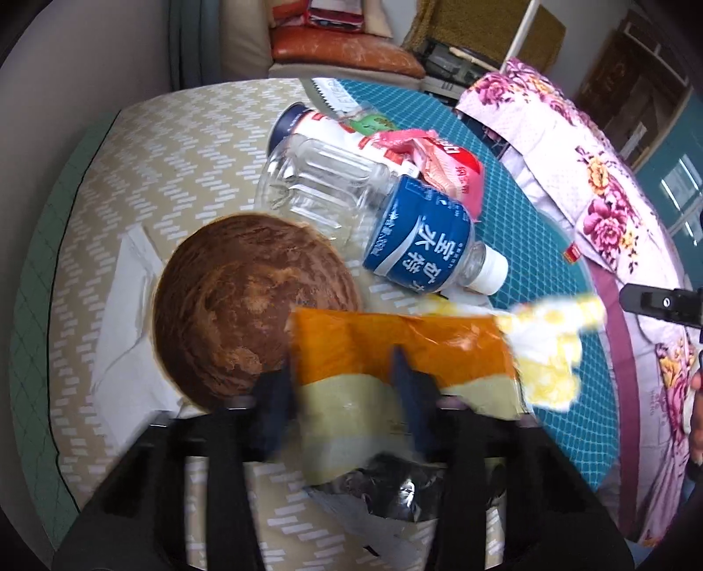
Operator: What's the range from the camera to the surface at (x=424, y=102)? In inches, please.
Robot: 14.1 in, roughly.
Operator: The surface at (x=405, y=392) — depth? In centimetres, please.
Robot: Roughly 8.9 cm from the viewpoint.
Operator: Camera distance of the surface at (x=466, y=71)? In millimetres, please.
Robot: The depth is 1083 mm.
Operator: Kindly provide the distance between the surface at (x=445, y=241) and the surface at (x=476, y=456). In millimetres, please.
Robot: 104 mm
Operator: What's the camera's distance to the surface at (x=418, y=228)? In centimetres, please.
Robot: Somewhere near 13.0 cm.
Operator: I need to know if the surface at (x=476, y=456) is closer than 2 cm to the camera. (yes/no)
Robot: No
